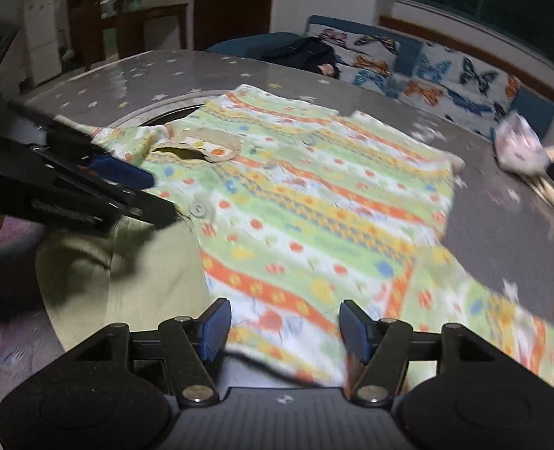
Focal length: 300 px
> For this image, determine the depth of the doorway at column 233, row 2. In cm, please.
195.0 cm
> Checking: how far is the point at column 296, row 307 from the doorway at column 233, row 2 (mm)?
2638 mm
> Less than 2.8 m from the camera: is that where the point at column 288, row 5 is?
yes
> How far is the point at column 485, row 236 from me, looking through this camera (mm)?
236 mm
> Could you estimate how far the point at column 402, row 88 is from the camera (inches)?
57.6 in
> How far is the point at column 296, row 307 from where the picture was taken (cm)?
16.2 cm
